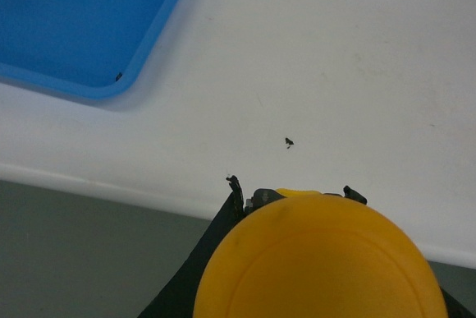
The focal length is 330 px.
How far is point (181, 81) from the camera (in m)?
0.35
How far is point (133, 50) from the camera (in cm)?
35.8
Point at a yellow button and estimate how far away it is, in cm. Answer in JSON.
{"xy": [319, 260], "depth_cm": 6.4}
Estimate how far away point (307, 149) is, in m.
0.34
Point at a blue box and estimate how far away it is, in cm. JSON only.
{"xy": [158, 17], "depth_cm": 35.2}
